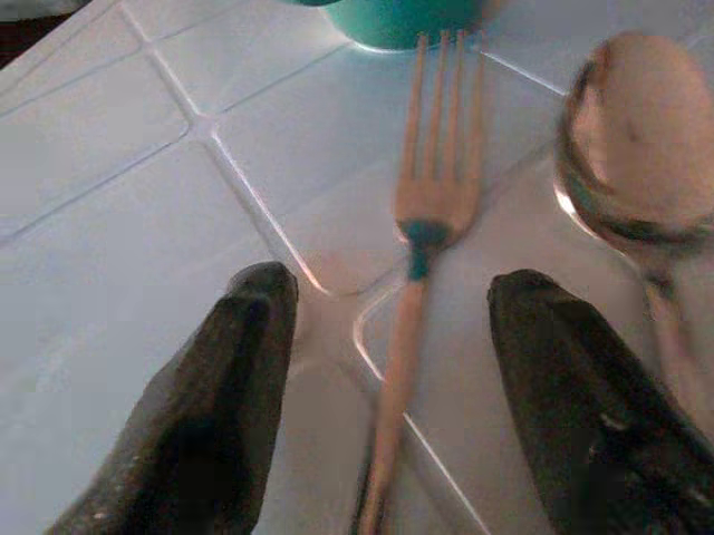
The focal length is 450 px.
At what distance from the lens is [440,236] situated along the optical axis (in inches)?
4.57

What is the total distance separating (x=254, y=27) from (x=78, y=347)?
164mm

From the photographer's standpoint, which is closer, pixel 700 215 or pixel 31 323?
pixel 700 215

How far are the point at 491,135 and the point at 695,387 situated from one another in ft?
0.279

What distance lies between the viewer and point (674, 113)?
0.107m

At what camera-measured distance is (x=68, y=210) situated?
14.6cm

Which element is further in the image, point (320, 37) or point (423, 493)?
point (320, 37)

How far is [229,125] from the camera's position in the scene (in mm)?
162

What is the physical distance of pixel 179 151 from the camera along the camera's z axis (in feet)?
0.517

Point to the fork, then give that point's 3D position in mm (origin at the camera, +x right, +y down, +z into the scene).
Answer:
(412, 279), at (13, 4, 110)

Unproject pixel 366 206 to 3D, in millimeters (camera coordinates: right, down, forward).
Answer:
(3, -15, 128)

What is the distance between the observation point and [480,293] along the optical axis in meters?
0.105

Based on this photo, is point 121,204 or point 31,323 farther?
point 121,204

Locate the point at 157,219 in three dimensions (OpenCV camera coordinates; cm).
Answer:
(-6.0, -1.3, 13.7)

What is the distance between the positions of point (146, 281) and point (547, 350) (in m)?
0.101

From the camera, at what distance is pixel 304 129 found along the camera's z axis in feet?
0.504

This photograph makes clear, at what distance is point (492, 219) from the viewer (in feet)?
0.385
